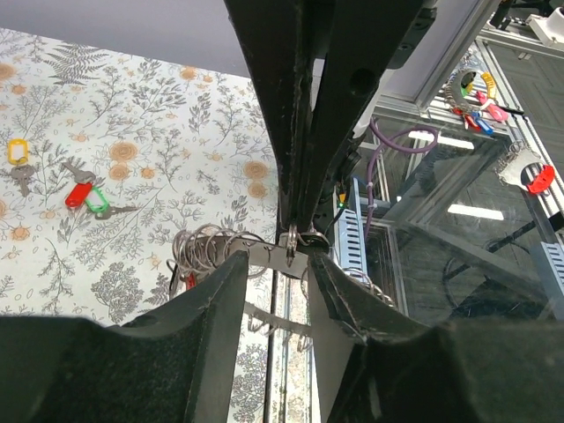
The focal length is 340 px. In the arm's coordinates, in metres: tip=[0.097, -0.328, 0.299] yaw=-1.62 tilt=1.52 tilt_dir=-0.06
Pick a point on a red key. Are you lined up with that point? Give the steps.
Red key: at (81, 191)
Where the gripper would land, going straight down: (226, 387)
Offset right in the image ≈ -0.218 m
Offset up in the image ≈ 0.230 m
Image right, in the arm's axes = (cos(yaw), sin(yaw)) = (cos(-1.62), sin(-1.62)) = (-0.049, -0.999)
Image up, in the arm's axes = (-sin(yaw), cos(yaw)) = (0.999, -0.049)
Move = offset right × image right + offset up × image up = -0.218 × (-0.049, -0.999) + 0.230 × (0.999, -0.049) = (0.240, 0.207) m
Goal = tip + move = (0.097, -0.328) + (0.240, 0.207) = (0.337, -0.121) m
Distance to move = √(0.240² + 0.207²) = 0.317 m
Lined up (within 0.02 m)? 0.317 ≥ 0.02, so no
